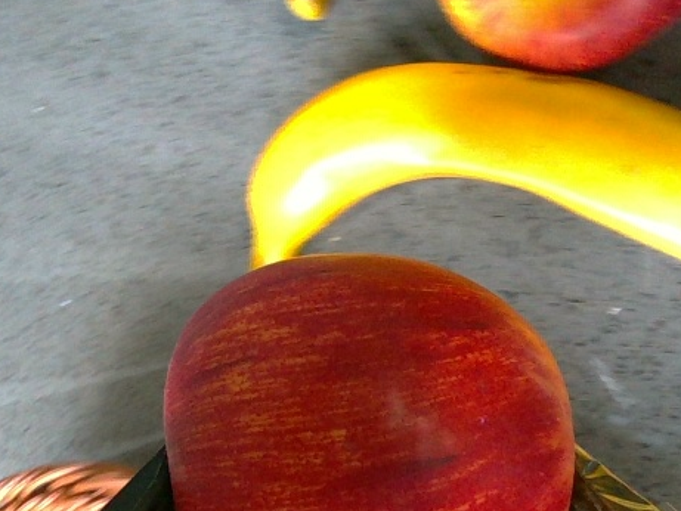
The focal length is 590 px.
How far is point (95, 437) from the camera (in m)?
0.32
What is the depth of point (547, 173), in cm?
17.7
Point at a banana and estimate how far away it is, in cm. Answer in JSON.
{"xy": [308, 9], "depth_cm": 24.7}
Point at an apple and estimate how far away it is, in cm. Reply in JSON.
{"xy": [371, 427], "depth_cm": 7.1}
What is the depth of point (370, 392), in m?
0.07
